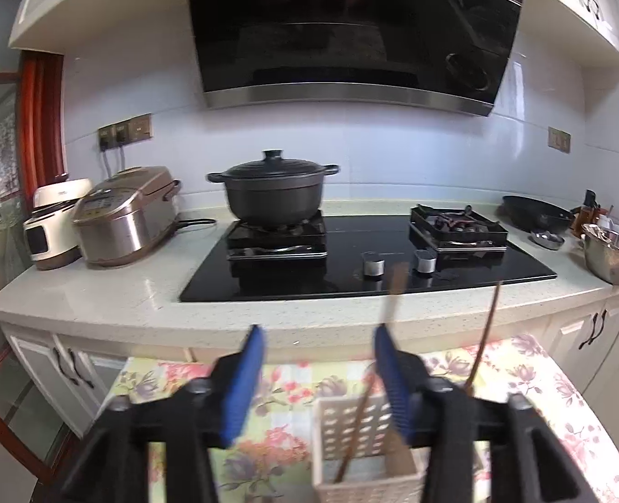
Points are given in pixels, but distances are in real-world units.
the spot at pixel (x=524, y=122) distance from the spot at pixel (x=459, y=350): 0.992m
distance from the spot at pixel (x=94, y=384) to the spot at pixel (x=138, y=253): 0.359m
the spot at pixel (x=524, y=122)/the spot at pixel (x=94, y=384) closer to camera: The spot at pixel (x=94, y=384)
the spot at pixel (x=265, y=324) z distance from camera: 0.398m
